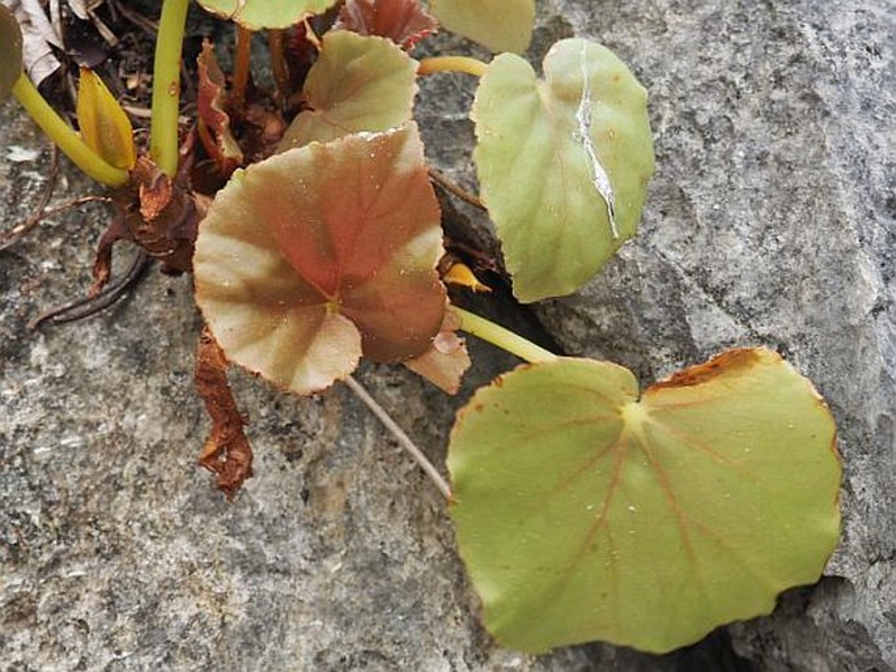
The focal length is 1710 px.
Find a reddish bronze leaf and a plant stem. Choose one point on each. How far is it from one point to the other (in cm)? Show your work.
Reddish bronze leaf: pixel (325, 260), depth ~ 28.5 cm
Plant stem: pixel (400, 437), depth ~ 32.1 cm
Gap across the image ~ 3.4 cm
Depth gap = 32.1 - 28.5 = 3.6 cm
Distance = sqrt(gap across the image**2 + depth gap**2) = sqrt(3.4**2 + 3.6**2) = 5.0 cm
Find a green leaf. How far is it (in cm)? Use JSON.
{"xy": [641, 498], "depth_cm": 28.5}
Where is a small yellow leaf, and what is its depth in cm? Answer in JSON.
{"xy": [105, 122], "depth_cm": 30.5}
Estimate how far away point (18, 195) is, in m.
0.327
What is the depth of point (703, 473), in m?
0.286
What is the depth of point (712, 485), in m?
0.286
